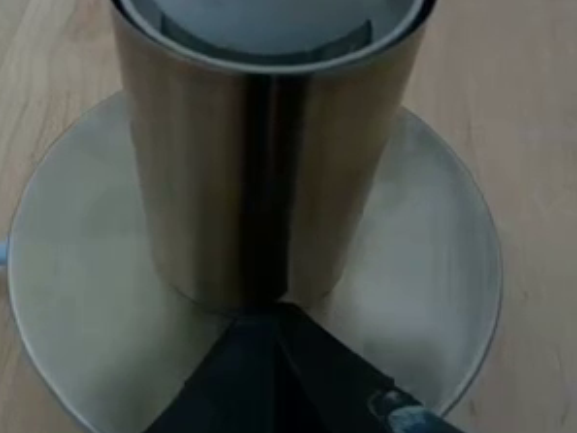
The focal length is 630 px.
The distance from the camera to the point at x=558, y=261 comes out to 15.1 centimetres.
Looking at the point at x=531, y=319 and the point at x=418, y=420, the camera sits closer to the point at x=418, y=420.
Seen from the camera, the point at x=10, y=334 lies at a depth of 12.6 centimetres.
